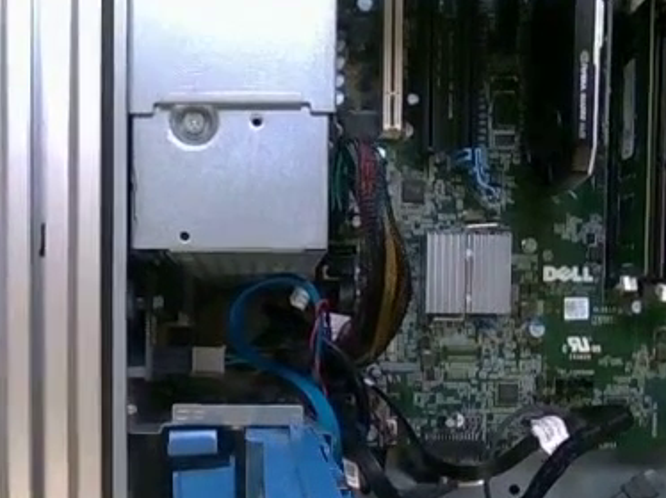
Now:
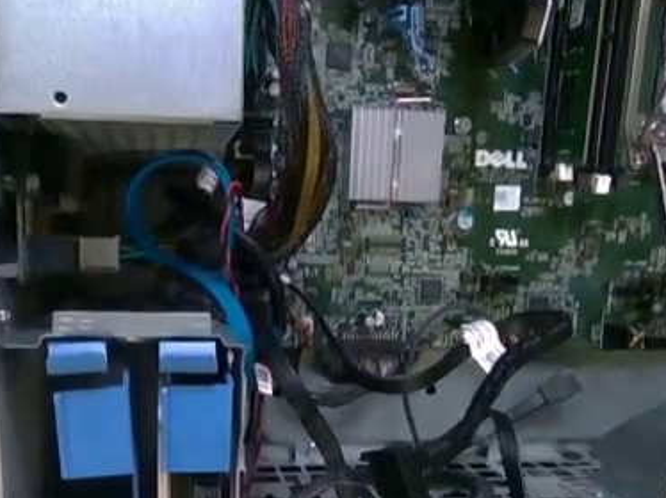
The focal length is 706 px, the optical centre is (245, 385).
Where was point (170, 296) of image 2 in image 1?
[269, 397]
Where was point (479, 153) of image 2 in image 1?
[547, 269]
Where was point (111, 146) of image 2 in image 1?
[220, 273]
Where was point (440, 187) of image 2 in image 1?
[511, 300]
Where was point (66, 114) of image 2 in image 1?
[189, 248]
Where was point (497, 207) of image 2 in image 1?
[567, 316]
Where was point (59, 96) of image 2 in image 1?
[184, 235]
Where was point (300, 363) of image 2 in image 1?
[386, 463]
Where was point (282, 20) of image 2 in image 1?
[361, 167]
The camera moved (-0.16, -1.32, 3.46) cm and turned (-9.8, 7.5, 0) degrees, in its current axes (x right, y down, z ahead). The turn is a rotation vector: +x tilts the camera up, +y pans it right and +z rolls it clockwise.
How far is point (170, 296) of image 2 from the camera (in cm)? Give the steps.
Match in image 1: (269, 397)
Lens distortion: small
Without the rotation = (269, 397) rotated by (9.8, -7.5, 0) degrees = (176, 275)
Parallax in y = 275 - 296 = -21 px
Pixels from centre = 275 - 385 = -110 px
Depth = (focal length * move down - pixels from centre * move ahead) / parallax = (706 * (-1.32) - (-110) * 3.46) / (-21) = (-931.92 - (-380.6)) / (-21) = -551.32 / (-21) = 26.3 cm
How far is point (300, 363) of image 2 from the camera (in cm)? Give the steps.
Match in image 1: (386, 463)
Lens distortion: small
Without the rotation = (386, 463) rotated by (9.8, -7.5, 0) degrees = (291, 341)
Parallax in y = 341 - 363 = -22 px
Pixels from centre = 341 - 385 = -44 px
Depth = (focal length * move down - pixels from centre * move ahead) / parallax = (706 * (-1.32) - (-44) * 3.46) / (-22) = (-931.92 - (-152.24)) / (-22) = -779.68 / (-22) = 35.4 cm
